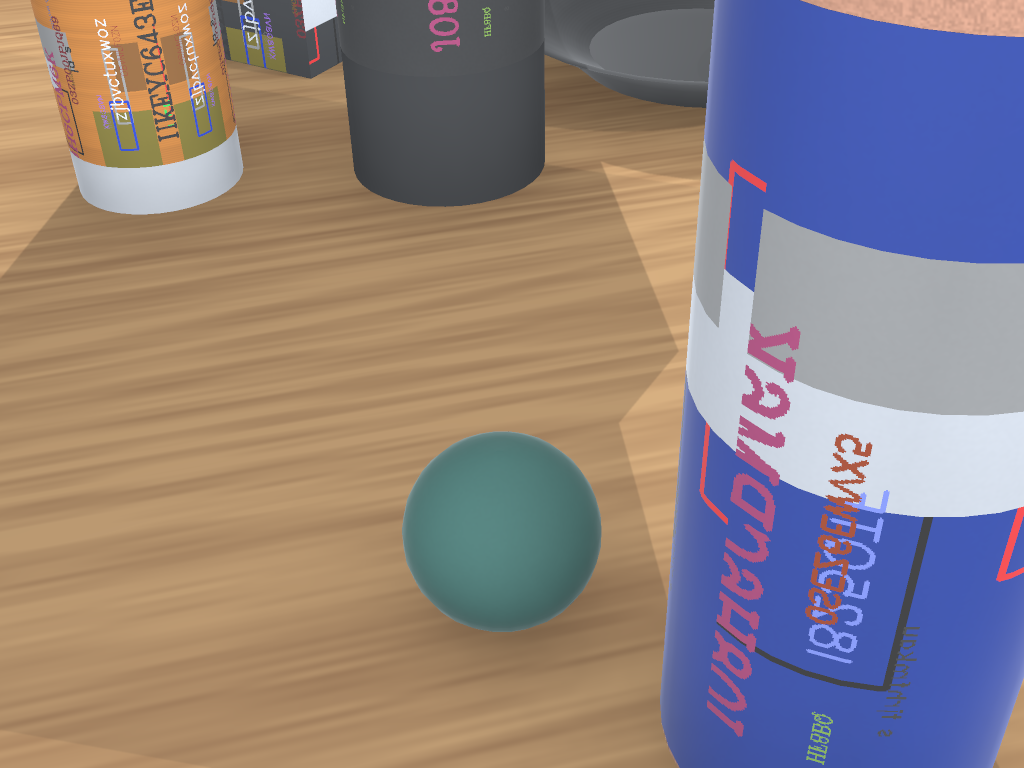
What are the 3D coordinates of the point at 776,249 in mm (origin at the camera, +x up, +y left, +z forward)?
(14, -28, 128)

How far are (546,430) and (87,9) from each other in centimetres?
17.0

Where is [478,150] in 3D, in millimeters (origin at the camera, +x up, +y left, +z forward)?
(67, 10, 346)

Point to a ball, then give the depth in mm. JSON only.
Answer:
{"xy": [501, 531], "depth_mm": 199}

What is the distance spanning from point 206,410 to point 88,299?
0.210ft

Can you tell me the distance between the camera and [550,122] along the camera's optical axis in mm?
401

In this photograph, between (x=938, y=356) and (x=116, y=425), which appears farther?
(x=116, y=425)

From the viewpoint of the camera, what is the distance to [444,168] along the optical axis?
347 mm

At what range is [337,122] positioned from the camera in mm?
405

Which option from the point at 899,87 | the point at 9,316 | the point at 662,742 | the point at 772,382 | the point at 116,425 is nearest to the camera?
the point at 899,87

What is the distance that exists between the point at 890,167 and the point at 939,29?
1.4 cm

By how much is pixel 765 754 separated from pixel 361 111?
236 mm

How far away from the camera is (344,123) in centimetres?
40.4

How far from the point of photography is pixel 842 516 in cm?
14.0

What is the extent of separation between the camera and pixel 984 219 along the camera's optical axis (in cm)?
11.5

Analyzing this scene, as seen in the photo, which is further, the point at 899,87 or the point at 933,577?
the point at 933,577

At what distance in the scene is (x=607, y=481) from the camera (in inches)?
10.01

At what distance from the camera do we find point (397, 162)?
0.35m
